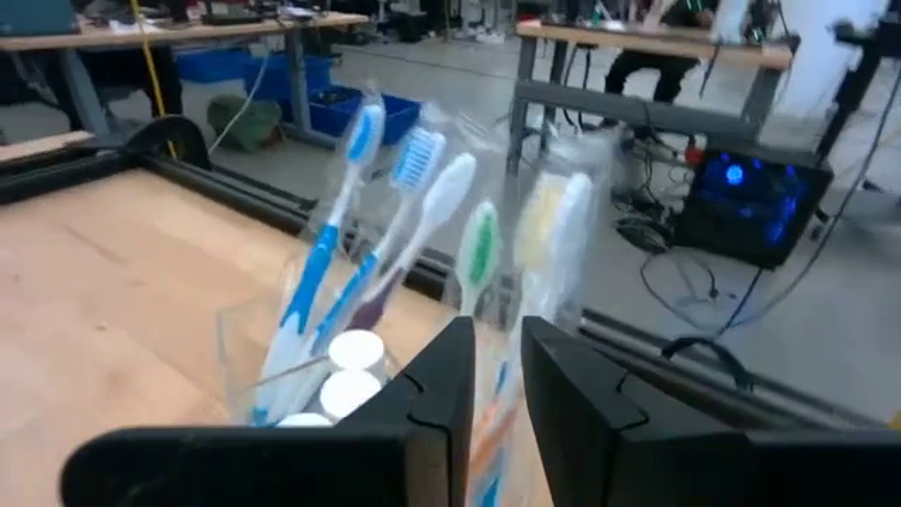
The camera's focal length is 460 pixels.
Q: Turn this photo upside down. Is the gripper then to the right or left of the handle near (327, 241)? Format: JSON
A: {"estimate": "left"}
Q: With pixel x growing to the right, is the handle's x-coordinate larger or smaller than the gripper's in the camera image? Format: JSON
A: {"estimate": "smaller"}
